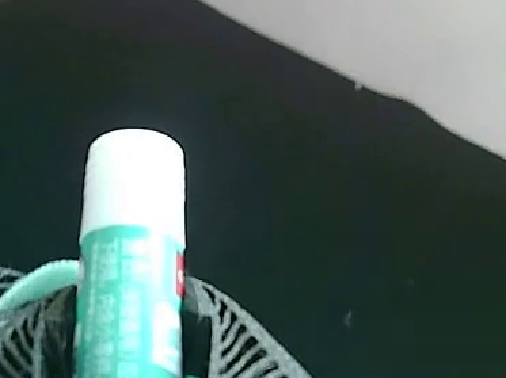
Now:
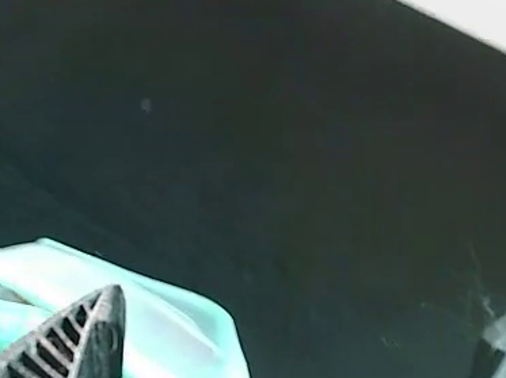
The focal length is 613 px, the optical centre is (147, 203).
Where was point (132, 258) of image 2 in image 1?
out of view
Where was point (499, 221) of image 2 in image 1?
out of view
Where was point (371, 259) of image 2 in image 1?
out of view
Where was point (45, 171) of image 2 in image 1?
hidden
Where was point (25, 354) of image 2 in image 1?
on the gripper
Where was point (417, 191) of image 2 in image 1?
out of view
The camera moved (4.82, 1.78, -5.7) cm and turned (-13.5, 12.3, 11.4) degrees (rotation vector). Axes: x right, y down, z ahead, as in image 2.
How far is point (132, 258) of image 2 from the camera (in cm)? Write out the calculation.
In image 1: out of view, so can't triangulate
Depth by eye ~ 40.7 cm
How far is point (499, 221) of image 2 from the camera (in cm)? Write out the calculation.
In image 1: out of view, so can't triangulate
Depth by eye ~ 41.5 cm
